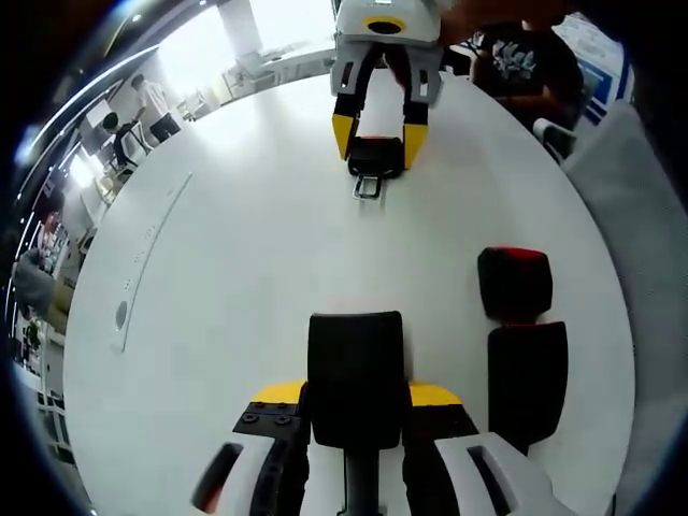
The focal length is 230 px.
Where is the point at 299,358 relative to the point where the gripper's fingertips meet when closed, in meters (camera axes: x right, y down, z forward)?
(-0.039, -0.005, 0.019)

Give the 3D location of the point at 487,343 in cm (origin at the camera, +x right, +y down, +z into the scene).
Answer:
(8.2, 4.3, 11.9)

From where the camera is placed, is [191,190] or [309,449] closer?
[309,449]

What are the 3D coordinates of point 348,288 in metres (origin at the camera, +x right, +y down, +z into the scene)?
(-0.004, 0.010, 0.152)

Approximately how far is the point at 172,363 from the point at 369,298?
17.9 centimetres

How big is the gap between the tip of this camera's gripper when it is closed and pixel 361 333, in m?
0.031

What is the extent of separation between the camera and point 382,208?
7.05 inches

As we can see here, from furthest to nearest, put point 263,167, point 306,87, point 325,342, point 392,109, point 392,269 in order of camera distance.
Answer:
point 306,87
point 392,109
point 263,167
point 392,269
point 325,342

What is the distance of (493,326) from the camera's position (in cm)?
12.7

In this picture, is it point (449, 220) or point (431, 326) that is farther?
point (449, 220)

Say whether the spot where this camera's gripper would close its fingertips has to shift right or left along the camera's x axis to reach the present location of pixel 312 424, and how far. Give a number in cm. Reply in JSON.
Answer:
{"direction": "left", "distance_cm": 2.5}

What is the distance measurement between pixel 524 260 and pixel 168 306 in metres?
0.292

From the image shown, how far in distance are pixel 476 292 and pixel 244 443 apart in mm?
152

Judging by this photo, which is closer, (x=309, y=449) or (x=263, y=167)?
(x=309, y=449)

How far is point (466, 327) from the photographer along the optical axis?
13.0cm

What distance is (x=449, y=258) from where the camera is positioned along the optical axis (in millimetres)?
152

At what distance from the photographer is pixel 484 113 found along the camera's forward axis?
0.254m

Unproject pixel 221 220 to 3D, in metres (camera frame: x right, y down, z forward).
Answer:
(-0.136, -0.054, 0.200)

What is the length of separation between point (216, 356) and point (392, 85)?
1.628 feet

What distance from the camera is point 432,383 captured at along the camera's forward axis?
0.119 meters

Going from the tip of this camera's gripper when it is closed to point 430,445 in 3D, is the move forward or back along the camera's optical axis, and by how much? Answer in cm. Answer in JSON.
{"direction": "back", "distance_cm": 6.2}

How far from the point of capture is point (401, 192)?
0.604 feet

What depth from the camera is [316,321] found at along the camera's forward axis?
0.368 feet

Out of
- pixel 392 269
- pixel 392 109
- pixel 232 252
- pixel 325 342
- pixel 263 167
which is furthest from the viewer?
pixel 392 109

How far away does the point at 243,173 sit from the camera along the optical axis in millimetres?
232

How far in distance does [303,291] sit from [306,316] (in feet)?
0.059

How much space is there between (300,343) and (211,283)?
0.330 ft
